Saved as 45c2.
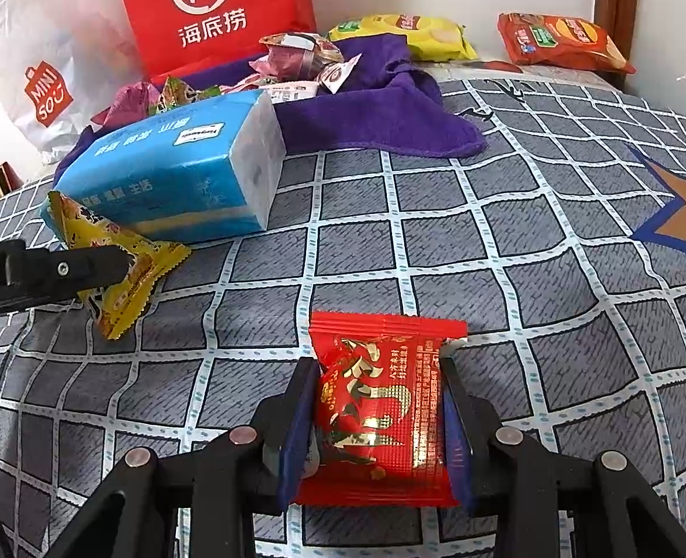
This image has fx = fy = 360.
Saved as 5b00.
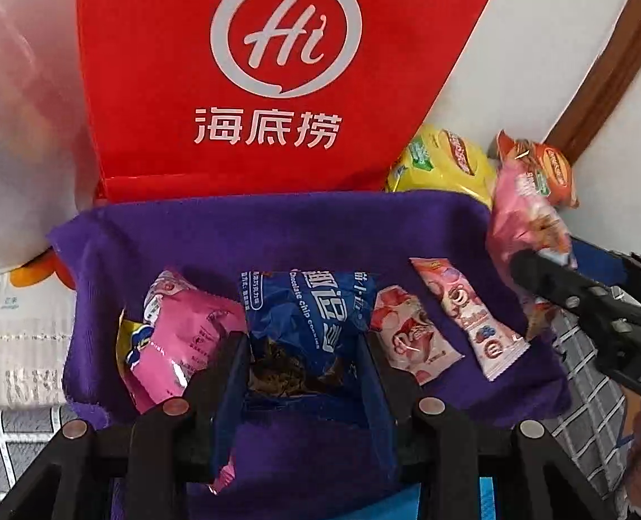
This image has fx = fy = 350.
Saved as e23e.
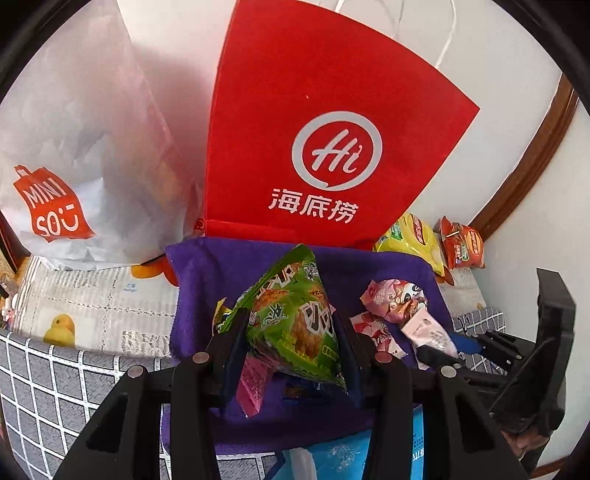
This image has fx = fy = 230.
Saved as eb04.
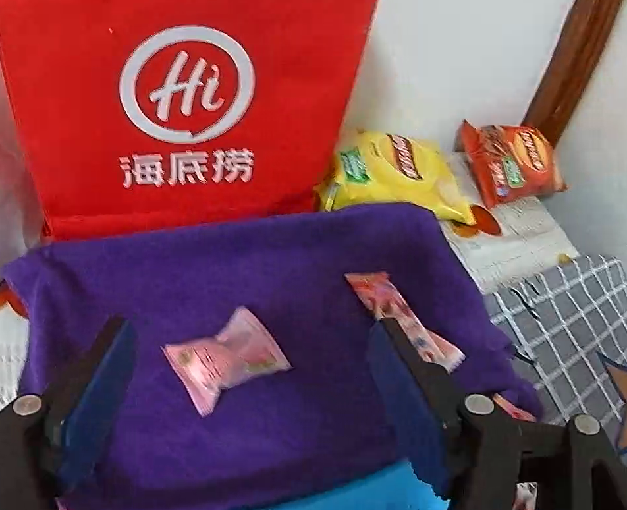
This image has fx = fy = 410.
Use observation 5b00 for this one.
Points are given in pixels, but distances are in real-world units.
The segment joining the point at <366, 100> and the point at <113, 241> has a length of 19 centimeters.
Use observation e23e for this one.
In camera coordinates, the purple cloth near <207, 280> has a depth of 21 centimeters.
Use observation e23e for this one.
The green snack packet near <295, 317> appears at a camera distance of 10 centimeters.
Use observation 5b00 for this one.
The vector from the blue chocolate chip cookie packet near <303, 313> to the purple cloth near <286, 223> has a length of 15 centimeters.
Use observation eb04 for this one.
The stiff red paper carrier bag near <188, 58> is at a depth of 21 centimeters.
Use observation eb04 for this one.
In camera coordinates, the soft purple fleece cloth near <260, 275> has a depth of 33 centimeters.
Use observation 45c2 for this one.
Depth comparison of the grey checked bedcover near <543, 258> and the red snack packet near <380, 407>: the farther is the grey checked bedcover.
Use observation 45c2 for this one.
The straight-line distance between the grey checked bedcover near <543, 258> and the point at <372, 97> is 15 centimeters.
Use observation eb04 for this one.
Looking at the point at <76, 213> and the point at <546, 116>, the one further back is the point at <546, 116>.
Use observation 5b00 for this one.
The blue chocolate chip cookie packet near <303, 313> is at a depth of 11 centimeters.
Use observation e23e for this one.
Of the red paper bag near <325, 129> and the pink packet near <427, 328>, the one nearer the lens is the red paper bag.
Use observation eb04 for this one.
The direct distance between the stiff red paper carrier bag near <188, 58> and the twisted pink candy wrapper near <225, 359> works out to 19 centimeters.
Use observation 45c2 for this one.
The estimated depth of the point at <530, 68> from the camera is 35 centimeters.
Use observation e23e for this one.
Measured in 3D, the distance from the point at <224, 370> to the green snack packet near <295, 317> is 4 centimeters.
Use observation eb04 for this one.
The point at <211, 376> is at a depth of 25 centimeters.
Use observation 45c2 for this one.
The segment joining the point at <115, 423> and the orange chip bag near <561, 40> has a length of 57 centimeters.
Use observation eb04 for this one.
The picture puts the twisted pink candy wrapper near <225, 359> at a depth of 26 centimeters.
